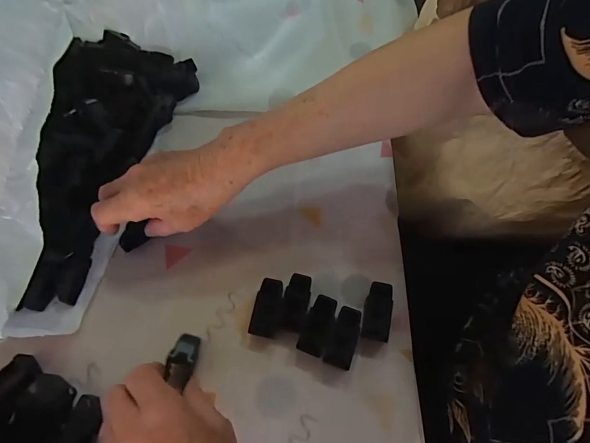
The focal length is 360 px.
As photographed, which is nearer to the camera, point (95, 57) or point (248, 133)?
point (248, 133)

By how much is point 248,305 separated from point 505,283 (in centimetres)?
27.7

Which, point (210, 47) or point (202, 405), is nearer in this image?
point (202, 405)

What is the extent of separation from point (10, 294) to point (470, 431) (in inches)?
15.57

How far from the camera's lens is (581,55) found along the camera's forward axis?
0.692 feet

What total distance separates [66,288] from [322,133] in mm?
270

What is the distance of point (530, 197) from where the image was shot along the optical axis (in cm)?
37.7

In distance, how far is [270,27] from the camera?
45.1 cm

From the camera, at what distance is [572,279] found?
0.258 metres

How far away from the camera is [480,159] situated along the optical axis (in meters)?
0.407

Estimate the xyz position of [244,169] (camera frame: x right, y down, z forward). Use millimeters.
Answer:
(-40, -42, 289)

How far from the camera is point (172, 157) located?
12.20 inches

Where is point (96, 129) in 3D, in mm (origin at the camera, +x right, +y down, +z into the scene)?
(-211, -98, 383)

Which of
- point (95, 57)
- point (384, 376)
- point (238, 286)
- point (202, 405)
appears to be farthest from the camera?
point (95, 57)

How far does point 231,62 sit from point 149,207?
0.812 ft

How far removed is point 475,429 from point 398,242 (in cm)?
17.8

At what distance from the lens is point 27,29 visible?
0.297 metres

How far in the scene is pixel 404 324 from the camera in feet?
1.074

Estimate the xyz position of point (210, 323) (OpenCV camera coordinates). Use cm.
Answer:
(-7.8, 9.4, 33.1)

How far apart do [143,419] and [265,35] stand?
0.426m

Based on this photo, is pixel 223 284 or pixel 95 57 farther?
pixel 95 57

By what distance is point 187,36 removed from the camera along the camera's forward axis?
444 millimetres

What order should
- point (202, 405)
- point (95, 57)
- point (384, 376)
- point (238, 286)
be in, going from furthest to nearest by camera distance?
point (95, 57), point (238, 286), point (384, 376), point (202, 405)
